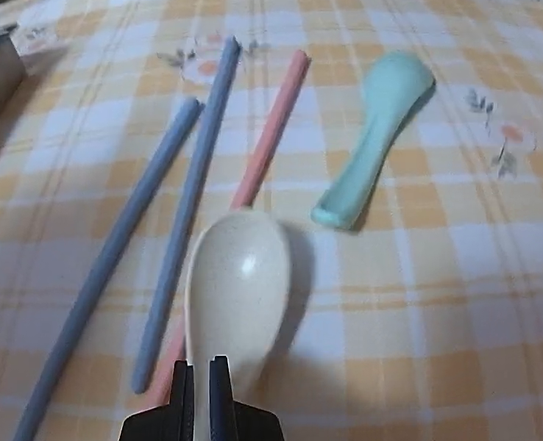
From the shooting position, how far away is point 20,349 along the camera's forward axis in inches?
6.08

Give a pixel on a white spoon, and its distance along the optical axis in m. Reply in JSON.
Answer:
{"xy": [239, 281], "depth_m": 0.167}

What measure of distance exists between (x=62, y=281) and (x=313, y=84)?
168mm

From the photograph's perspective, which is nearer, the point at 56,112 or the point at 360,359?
the point at 360,359

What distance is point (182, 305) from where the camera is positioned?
16.5 cm

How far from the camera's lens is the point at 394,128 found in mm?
212

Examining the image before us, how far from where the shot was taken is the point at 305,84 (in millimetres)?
248

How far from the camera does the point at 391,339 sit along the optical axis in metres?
0.152

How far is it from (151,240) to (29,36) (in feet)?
0.915

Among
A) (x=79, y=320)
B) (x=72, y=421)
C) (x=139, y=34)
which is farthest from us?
(x=139, y=34)

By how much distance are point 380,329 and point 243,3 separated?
274 millimetres

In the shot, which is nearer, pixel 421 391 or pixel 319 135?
pixel 421 391

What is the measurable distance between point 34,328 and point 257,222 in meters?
0.099

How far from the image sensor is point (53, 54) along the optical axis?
0.304 meters

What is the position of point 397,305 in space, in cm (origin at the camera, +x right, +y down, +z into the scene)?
(4.7, 3.0, 16.1)

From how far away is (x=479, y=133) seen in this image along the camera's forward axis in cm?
21.7

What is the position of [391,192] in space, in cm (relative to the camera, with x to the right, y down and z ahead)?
(5.3, -1.3, 19.4)

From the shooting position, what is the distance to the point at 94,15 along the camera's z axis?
1.122ft
